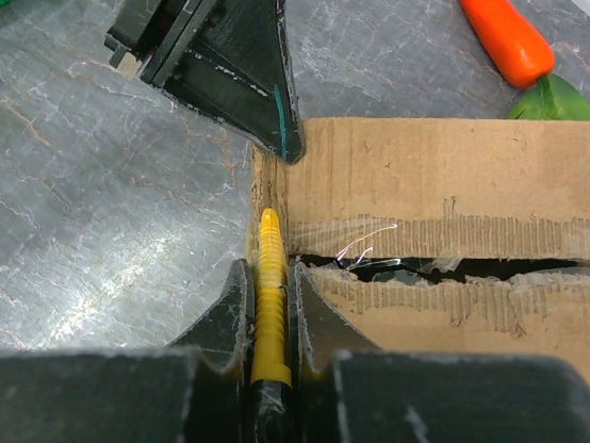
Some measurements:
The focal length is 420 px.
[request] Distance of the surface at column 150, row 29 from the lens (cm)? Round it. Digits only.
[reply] 15
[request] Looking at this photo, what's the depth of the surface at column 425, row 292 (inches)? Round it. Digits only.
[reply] 8
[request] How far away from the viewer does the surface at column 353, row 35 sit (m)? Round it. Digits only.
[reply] 0.43
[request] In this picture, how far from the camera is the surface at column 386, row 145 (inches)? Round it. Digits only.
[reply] 8
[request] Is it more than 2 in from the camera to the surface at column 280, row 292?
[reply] yep
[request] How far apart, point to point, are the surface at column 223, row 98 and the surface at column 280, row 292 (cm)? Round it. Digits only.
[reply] 11
